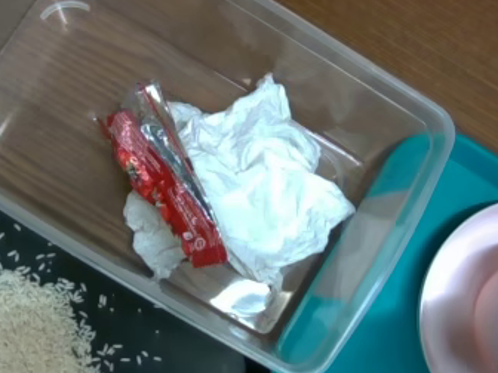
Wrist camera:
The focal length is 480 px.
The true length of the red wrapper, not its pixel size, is 12.2 centimeters.
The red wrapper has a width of 4.0 centimeters.
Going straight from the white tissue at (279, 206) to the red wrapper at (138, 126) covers 11.4 centimeters.
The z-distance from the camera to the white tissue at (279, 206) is 34.8 centimeters.
